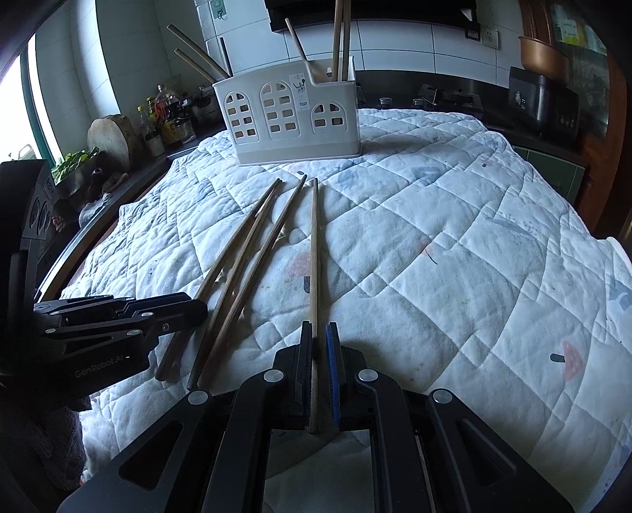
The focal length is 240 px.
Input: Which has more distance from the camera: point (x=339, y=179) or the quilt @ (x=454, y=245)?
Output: Point (x=339, y=179)
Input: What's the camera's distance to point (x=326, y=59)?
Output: About 24.6 cm
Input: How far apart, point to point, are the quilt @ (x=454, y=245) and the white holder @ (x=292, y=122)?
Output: About 24.7 cm
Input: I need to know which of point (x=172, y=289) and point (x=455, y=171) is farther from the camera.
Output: Point (x=455, y=171)
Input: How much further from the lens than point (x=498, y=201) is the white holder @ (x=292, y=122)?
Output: About 7.7 cm
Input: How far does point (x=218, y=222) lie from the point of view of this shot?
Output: About 24.2 cm
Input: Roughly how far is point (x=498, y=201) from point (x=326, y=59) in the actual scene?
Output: About 28.9 cm
